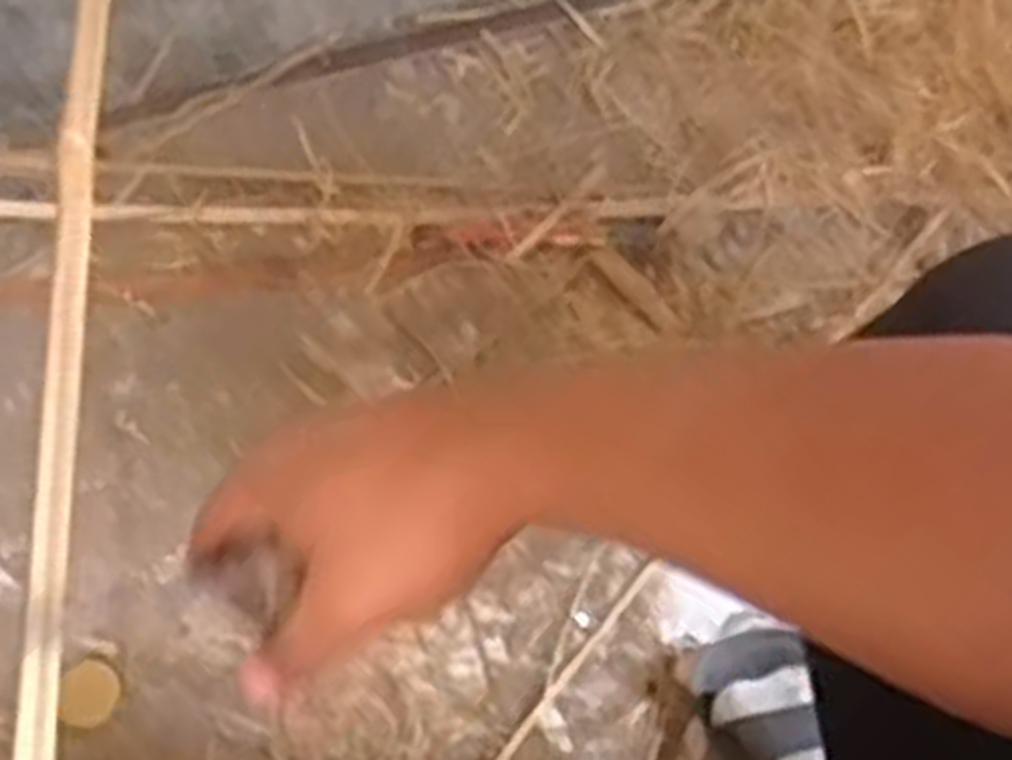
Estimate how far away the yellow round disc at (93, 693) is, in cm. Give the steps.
Endpoints: (90, 657), (90, 729)
True size ≈ 4.3 cm
Size in the image = 729 − 657 = 72 px
Focal length ≈ 1390 px
Distance from the camera = focal length × true size ÷ size in the image = 1390 × 4.3 ÷ 72 = 83.0 cm
